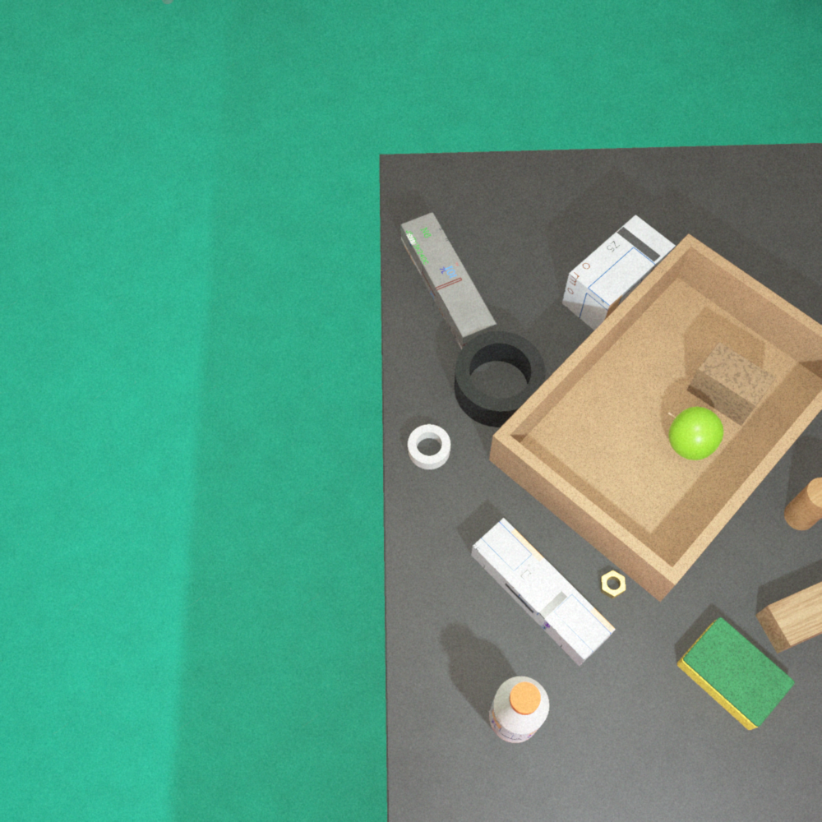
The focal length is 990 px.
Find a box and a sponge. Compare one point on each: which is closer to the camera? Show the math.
Box: at (614, 271), depth ≈ 124.1 cm
Sponge: at (736, 674), depth ≈ 107.2 cm
Depths: 107.2 < 124.1
Answer: sponge
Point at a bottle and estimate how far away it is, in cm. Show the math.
Location: (519, 709)
Edge pixels: (495, 697), (542, 721)
Apparent size = √((542 − 495)² + (721 − 697)²) = 53 px
Actual size ≈ 5.2 cm
Distance from the camera = focal length × actual size / apparent size = 990 × 5.2 / 53 = 97.1 cm
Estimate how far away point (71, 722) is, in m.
1.725
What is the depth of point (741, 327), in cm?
128.7
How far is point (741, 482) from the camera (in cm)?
119.7
